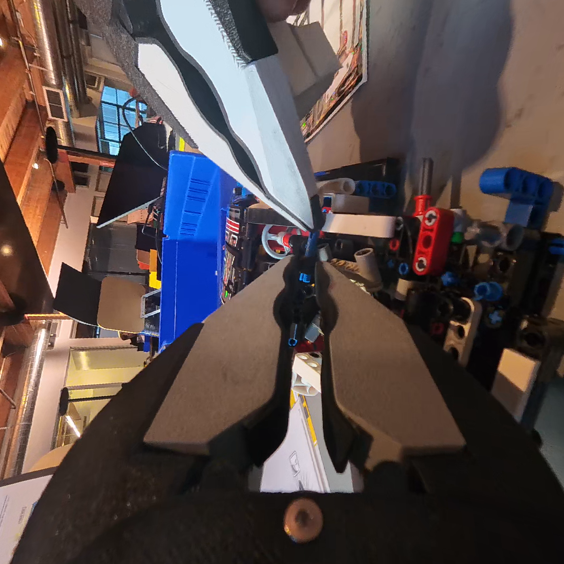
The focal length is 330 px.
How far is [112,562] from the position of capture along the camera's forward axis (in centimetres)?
4.6

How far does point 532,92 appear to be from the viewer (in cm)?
10.5

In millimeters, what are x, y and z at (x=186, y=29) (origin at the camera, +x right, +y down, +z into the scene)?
(-31, -85, 116)

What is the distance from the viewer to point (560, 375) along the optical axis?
9.1 centimetres

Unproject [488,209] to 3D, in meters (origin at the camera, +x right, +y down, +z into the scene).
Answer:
(0.079, -0.027, 0.118)

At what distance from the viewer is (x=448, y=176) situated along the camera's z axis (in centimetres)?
13.7

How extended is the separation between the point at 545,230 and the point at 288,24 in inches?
4.72

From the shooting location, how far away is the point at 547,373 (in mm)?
81

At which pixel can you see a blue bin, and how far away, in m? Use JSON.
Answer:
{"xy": [187, 241], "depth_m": 0.618}

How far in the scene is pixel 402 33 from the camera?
0.171 metres

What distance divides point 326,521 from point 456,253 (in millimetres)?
89

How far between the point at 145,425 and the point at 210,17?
118 millimetres

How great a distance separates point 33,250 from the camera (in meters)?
5.337

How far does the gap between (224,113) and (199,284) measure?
496mm

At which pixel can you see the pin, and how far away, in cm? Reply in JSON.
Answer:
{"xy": [311, 241], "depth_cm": 14.6}

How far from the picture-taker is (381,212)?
16.7cm
